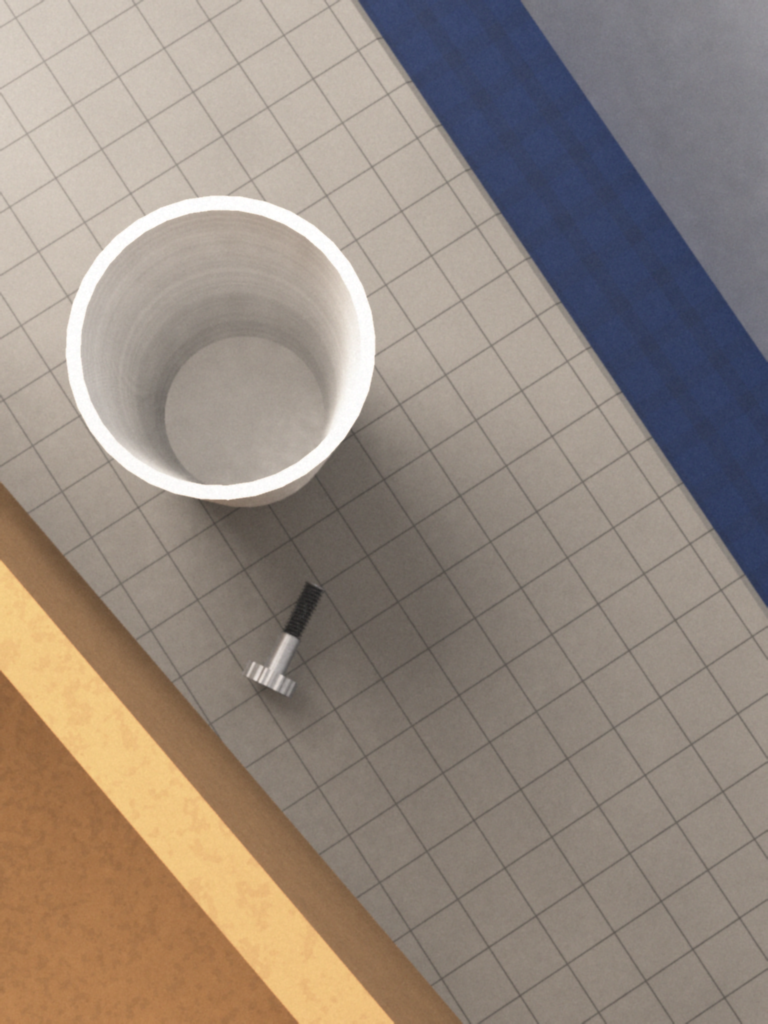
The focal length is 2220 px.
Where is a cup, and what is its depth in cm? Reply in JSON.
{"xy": [221, 350], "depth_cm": 59.1}
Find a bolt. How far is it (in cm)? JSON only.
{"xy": [286, 645], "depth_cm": 57.5}
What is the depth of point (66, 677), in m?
0.364
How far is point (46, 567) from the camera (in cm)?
47.1
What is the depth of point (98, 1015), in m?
0.570
